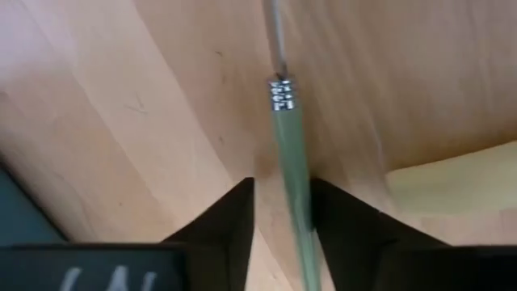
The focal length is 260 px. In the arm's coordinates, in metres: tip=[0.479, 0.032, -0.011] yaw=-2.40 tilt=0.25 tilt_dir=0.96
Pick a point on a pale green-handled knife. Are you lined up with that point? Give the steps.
Pale green-handled knife: pixel (286, 108)
Spot straight below the gripper: (284, 193)
Offset right in the image ≈ 0.002 m
Offset up in the image ≈ 0.042 m
Image right, in the arm's axes = (cos(yaw), sin(yaw)) = (cos(-2.40), sin(-2.40)) = (-0.737, -0.675)
Image up, in the arm's axes = (-sin(yaw), cos(yaw)) = (0.675, -0.737)
Move = offset right × image right + offset up × image up = 0.002 × (-0.737, -0.675) + 0.042 × (0.675, -0.737) = (0.027, -0.032) m
Target = tip + move = (0.479, 0.032) + (0.027, -0.032) = (0.506, 0.000) m
Distance to move = √(0.027² + (-0.032)²) = 0.042 m
Lined up (within 0.02 m)? 0.042 ≥ 0.02, so no
